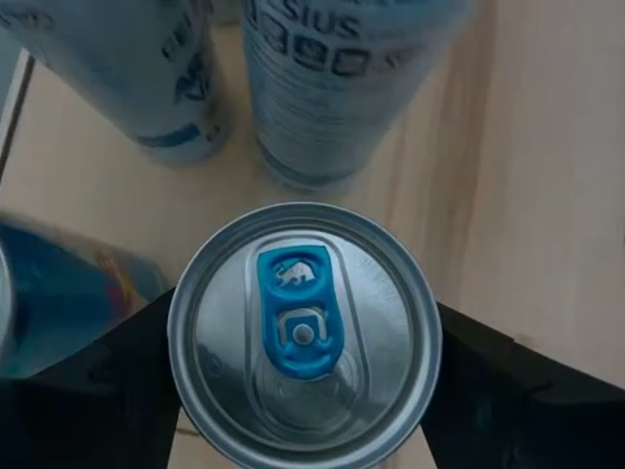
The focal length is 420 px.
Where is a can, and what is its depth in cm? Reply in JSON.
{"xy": [304, 327], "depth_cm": 7.8}
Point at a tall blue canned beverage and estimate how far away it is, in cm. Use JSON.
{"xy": [126, 47], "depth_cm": 11.5}
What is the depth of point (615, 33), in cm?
27.2
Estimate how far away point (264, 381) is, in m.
0.08
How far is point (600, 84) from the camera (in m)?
0.27
